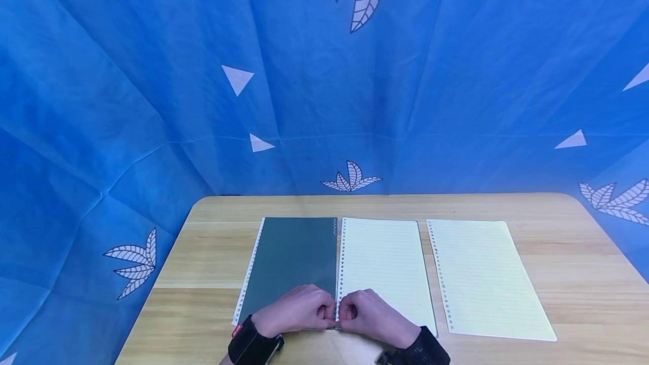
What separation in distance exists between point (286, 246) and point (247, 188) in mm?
207

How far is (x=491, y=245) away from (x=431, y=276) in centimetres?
16.5

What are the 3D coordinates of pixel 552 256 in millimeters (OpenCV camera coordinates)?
(469, 176, 509)

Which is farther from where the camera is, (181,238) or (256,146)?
(181,238)

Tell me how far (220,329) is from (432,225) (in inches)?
19.85

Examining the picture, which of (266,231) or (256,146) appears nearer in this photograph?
(256,146)

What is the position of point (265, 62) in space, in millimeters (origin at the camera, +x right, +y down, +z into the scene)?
(-99, -200, 360)

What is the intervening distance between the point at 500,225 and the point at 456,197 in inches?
4.62

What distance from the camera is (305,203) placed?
634 millimetres

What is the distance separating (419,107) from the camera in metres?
0.41

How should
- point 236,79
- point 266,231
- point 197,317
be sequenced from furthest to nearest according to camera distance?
point 266,231, point 197,317, point 236,79

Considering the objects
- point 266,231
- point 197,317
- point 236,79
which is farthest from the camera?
point 266,231

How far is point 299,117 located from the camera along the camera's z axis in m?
0.44

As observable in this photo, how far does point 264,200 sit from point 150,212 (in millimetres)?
248

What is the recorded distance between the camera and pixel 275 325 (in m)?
0.36

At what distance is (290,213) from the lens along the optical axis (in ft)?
2.00

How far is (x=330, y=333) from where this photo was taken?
1.439ft

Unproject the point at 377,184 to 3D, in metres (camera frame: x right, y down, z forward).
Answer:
(0.116, 0.005, 0.611)

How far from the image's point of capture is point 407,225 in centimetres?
57.8

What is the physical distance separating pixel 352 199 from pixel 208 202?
390 millimetres

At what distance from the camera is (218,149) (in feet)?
1.70

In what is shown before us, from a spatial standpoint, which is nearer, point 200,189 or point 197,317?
point 197,317

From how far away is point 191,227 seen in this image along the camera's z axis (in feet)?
1.98
